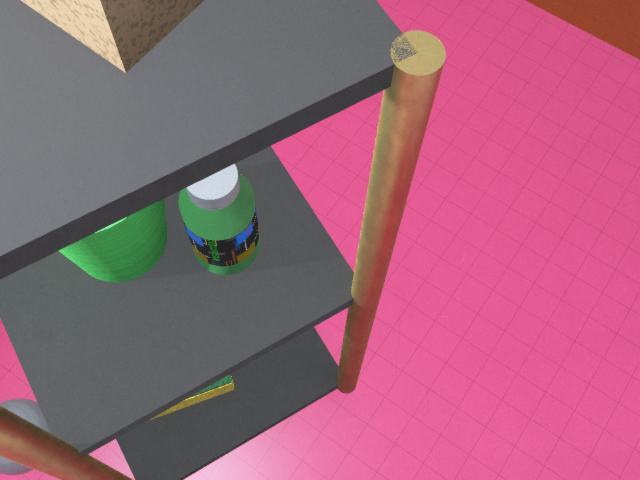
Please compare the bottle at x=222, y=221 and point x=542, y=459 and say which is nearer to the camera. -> The bottle at x=222, y=221
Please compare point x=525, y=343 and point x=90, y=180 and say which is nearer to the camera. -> Point x=90, y=180
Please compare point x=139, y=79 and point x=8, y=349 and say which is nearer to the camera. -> Point x=139, y=79
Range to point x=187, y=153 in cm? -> 24.7cm
